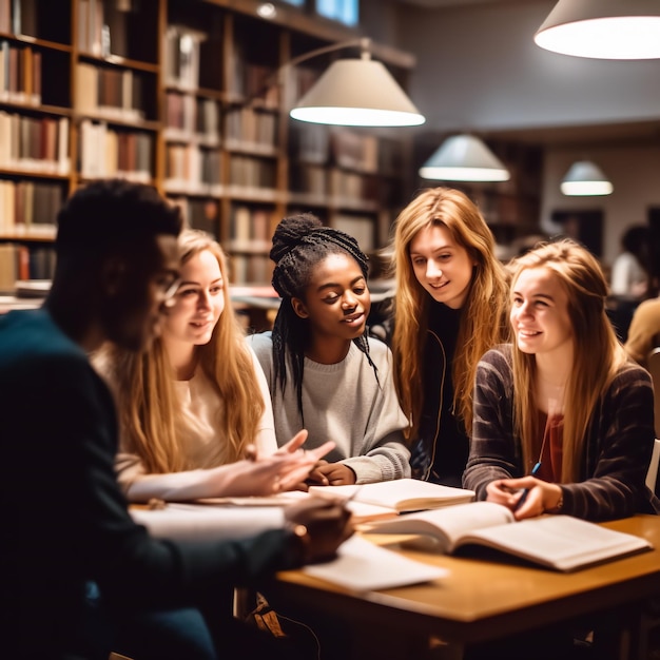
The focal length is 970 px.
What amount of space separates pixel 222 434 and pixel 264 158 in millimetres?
5250

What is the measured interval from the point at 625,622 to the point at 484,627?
1.70 ft

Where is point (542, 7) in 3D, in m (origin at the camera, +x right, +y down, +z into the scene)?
(1.79, -2.71, 8.15)

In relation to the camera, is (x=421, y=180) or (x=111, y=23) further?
(x=421, y=180)

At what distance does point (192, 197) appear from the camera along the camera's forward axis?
6.54m

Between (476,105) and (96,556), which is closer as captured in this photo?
(96,556)

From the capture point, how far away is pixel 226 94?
6.63 metres

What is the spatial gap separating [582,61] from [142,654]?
7.24 m

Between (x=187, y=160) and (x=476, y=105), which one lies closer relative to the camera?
(x=187, y=160)

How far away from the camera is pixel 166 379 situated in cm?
203

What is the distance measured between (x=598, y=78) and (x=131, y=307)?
288 inches

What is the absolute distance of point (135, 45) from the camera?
5992mm

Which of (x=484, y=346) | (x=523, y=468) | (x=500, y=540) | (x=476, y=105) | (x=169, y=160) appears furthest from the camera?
(x=476, y=105)

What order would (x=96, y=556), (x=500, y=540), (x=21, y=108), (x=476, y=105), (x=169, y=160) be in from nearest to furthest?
1. (x=96, y=556)
2. (x=500, y=540)
3. (x=21, y=108)
4. (x=169, y=160)
5. (x=476, y=105)

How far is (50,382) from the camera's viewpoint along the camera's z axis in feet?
4.27

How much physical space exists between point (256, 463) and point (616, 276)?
21.9ft

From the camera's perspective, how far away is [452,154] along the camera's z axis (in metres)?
6.26

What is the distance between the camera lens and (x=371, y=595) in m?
1.35

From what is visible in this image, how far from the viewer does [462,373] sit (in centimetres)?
264

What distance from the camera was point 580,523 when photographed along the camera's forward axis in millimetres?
1748

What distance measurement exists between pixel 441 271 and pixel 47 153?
11.1ft

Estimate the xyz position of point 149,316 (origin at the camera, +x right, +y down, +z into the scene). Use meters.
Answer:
(-0.27, -0.02, 1.43)

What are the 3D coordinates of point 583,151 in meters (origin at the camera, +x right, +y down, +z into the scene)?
(2.28, -1.60, 8.68)
